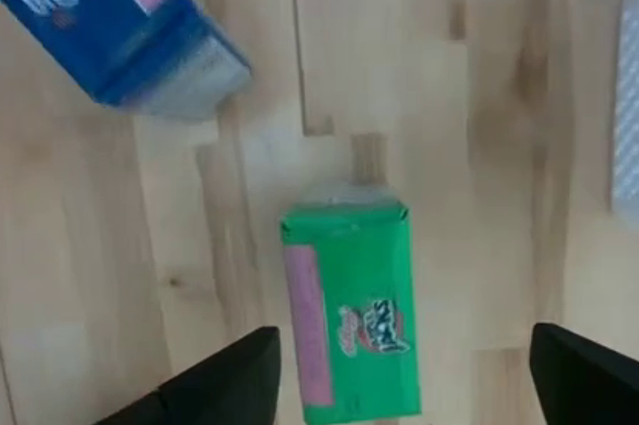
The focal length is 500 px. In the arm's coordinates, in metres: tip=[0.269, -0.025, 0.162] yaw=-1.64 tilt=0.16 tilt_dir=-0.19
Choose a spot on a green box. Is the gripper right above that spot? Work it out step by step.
Green box: at (347, 231)
Spot straight below the gripper: (400, 296)
Gap right in the picture ≈ -0.016 m
Gap up in the picture ≈ 0.021 m
Picture right, in the arm's axes = (cos(yaw), sin(yaw)) = (cos(-1.64), sin(-1.64)) = (-0.069, -0.998)
Picture up, in the arm's axes = (-sin(yaw), cos(yaw)) = (0.998, -0.069)
Move = gap right × picture right + gap up × picture up = -0.016 × (-0.069, -0.998) + 0.021 × (0.998, -0.069) = (0.022, 0.015) m
Goal = tip + move = (0.269, -0.025) + (0.022, 0.015) = (0.291, -0.010) m
Length of the move = √(0.022² + 0.015²) = 0.027 m
Lined up (within 0.02 m)? 0.027 ≥ 0.02, so no
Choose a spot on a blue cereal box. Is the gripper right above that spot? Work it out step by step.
Blue cereal box: at (145, 51)
Spot straight below the gripper: (400, 296)
Gap right in the picture ≈ -0.074 m
Gap up in the picture ≈ 0.073 m
Picture right, in the arm's axes = (cos(yaw), sin(yaw)) = (cos(-1.64), sin(-1.64)) = (-0.069, -0.998)
Picture up, in the arm's axes = (-sin(yaw), cos(yaw)) = (0.998, -0.069)
Move = gap right × picture right + gap up × picture up = -0.074 × (-0.069, -0.998) + 0.073 × (0.998, -0.069) = (0.078, 0.069) m
Goal = tip + move = (0.269, -0.025) + (0.078, 0.069) = (0.347, 0.044) m
Length of the move = √(0.078² + 0.069²) = 0.104 m
Lined up (within 0.02 m)? 0.104 ≥ 0.02, so no
